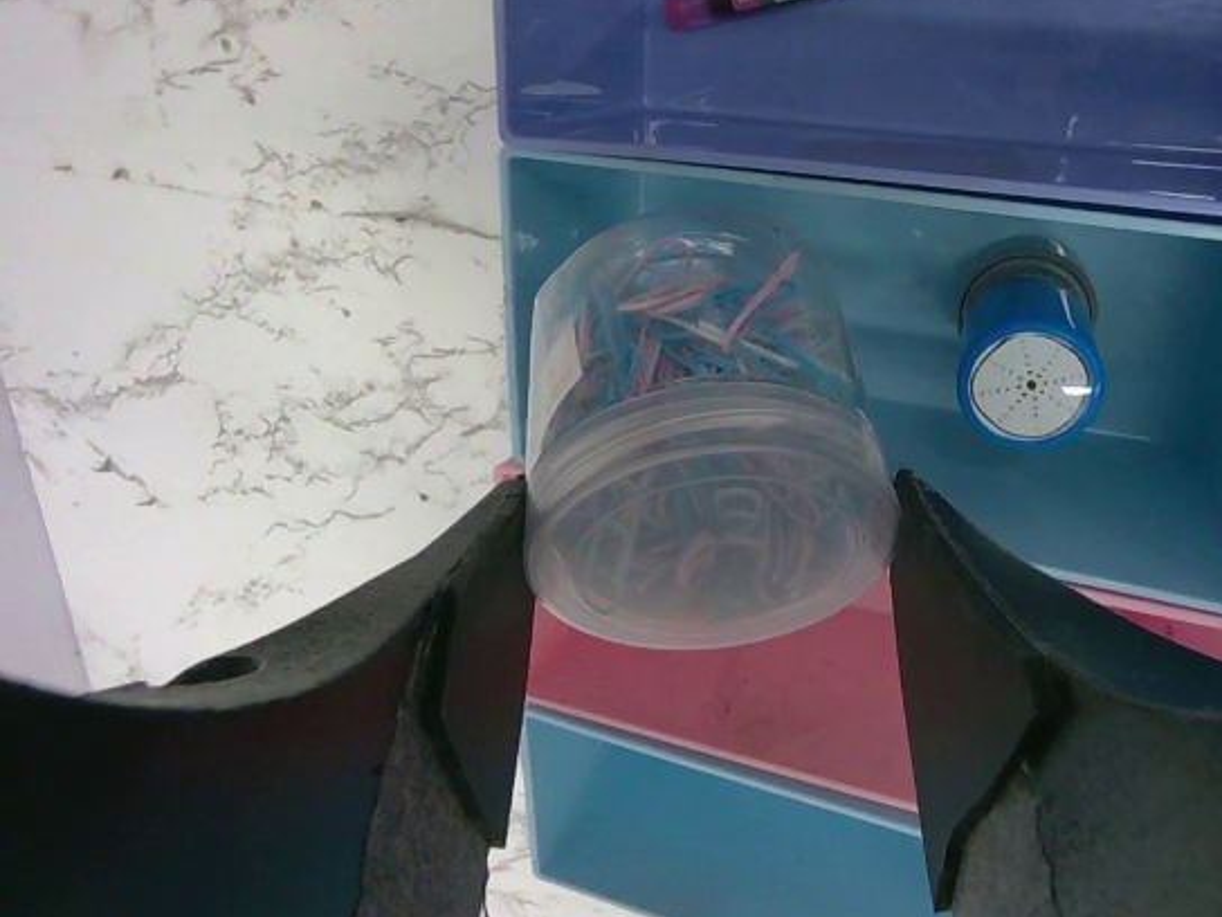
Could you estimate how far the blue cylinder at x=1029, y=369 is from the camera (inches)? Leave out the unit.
6.6
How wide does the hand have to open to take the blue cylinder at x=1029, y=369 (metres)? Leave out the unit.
0.024
